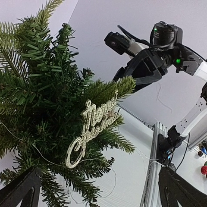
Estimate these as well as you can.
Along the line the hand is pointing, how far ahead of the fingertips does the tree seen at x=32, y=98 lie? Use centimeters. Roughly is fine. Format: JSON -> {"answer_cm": 5}
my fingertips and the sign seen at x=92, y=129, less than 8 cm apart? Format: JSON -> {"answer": true}
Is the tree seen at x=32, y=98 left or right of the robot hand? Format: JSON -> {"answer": "left"}
